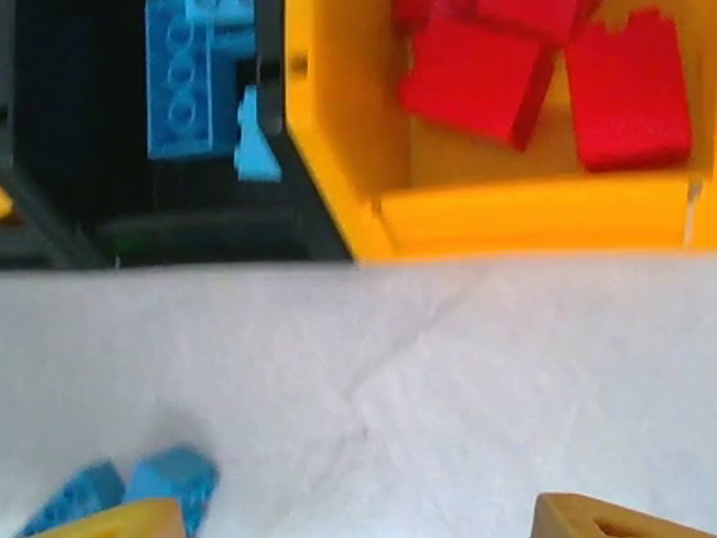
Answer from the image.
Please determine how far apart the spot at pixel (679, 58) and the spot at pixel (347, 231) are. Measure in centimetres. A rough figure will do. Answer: Somewhere around 11 centimetres.
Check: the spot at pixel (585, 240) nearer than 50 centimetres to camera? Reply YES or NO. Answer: YES.
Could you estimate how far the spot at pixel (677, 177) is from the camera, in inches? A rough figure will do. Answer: I'd estimate 8 inches.
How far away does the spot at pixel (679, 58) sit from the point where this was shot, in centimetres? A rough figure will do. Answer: Looks like 21 centimetres.
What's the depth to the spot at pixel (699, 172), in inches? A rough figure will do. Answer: 8 inches from the camera.
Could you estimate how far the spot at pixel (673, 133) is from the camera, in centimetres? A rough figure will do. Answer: The spot at pixel (673, 133) sits about 21 centimetres away.
